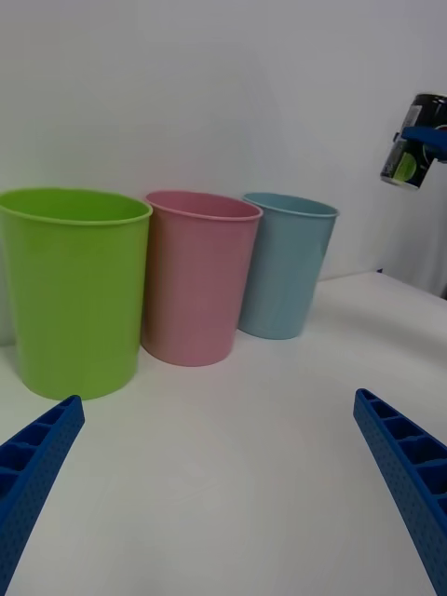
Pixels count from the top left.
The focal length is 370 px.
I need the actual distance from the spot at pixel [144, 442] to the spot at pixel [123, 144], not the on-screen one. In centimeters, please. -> 39.6
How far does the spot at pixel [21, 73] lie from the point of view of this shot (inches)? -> 16.4
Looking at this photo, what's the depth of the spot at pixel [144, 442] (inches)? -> 15.8
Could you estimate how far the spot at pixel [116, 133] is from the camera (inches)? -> 19.8
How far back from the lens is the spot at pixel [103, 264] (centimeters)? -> 38.5
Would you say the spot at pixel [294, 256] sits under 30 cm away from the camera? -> no
